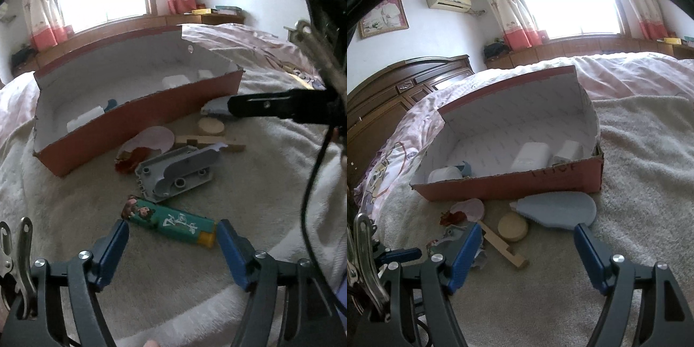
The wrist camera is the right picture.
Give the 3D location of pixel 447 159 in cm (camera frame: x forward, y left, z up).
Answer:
(32.2, 15.4, 3.2)

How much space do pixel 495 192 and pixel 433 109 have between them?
0.72 meters

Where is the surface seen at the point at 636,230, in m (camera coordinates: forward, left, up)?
(0.119, -0.111, -0.053)

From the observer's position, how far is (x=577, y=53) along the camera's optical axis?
1.68 metres

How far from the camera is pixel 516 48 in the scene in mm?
1921

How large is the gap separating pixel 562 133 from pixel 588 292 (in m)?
0.21

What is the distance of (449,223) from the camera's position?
0.655ft

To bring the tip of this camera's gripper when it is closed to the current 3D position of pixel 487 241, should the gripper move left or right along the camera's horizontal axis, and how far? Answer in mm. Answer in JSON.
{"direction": "left", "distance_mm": 44}

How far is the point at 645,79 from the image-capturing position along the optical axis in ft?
0.83

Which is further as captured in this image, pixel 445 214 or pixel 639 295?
pixel 445 214

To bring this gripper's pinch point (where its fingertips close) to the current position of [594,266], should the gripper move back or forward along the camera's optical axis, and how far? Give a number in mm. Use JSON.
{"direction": "back", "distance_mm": 58}

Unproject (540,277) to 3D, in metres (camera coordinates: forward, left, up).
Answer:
(0.128, -0.018, -0.095)

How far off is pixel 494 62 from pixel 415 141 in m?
2.15

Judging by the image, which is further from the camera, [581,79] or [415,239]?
[581,79]

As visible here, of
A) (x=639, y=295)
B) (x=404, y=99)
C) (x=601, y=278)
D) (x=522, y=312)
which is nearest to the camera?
(x=601, y=278)

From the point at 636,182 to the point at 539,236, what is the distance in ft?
0.40

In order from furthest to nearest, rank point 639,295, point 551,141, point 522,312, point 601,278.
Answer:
point 551,141 → point 522,312 → point 639,295 → point 601,278

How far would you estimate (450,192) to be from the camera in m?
0.20

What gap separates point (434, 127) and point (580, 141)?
583 millimetres

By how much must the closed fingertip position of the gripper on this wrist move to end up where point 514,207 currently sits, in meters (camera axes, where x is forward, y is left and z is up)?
(0.037, 0.012, 0.009)

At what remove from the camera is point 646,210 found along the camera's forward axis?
125 mm

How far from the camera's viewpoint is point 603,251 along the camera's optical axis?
0.07 meters

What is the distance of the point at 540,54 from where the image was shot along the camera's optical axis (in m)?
1.83

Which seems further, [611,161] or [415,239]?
[415,239]

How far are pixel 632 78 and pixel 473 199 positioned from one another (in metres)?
0.43

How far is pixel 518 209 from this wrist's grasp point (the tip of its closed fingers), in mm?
35

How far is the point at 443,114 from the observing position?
0.994 feet
